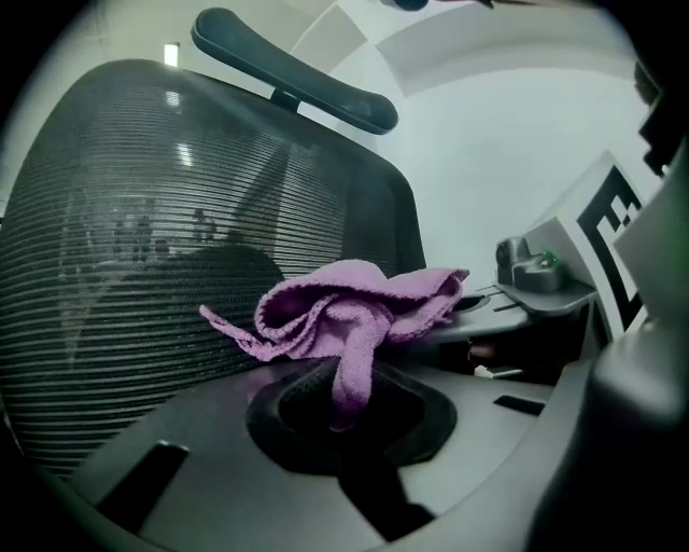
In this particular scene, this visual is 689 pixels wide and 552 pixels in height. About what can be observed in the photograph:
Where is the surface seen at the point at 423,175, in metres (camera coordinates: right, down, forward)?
(0.214, -0.276, 0.374)

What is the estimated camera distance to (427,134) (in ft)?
1.13

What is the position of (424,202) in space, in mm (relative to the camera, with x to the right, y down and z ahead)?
(212, -198, 384)

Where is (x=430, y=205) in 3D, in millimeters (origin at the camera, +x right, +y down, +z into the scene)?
(222, -186, 376)

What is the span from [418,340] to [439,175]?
44.1 cm

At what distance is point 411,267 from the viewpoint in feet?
0.94

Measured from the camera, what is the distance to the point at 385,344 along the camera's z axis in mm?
97

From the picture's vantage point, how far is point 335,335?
97 millimetres

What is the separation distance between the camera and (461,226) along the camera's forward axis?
33.2cm

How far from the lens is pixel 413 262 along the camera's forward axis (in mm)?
289

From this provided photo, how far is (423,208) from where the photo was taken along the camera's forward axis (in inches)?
15.28

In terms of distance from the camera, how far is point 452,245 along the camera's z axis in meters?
0.35

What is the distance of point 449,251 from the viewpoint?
35.7 cm

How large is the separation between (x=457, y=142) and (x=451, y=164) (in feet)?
0.21
